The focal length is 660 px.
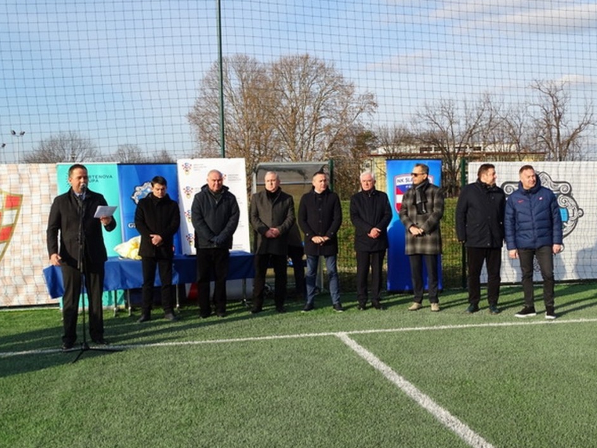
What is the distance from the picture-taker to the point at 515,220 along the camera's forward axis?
828 cm

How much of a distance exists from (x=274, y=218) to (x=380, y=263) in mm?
1546

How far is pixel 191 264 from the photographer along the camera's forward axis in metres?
8.86

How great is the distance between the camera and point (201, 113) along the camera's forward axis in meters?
11.2

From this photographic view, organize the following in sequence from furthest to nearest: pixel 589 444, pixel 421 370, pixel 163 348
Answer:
pixel 163 348
pixel 421 370
pixel 589 444

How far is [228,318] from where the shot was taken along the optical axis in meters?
8.43

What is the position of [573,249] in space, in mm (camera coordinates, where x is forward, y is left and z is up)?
(11155, -4666, -437)

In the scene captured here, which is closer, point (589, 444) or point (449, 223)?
point (589, 444)

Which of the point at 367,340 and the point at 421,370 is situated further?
the point at 367,340

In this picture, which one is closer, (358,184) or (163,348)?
(163,348)

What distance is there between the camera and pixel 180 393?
201 inches

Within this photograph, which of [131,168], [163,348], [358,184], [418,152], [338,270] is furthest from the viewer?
[418,152]

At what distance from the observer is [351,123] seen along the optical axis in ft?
96.9

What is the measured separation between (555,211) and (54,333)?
6.19 meters

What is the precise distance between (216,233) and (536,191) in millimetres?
4086

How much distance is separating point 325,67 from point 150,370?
17335mm

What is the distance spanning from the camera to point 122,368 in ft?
19.4

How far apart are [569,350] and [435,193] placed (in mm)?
3082

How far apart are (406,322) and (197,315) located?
2778 millimetres

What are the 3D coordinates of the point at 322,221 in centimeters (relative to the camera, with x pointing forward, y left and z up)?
(883, -32, 4)

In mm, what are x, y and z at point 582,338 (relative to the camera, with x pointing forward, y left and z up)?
(6858, -2965, -1193)

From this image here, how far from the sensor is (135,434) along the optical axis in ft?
13.9

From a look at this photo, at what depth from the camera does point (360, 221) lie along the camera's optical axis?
350 inches
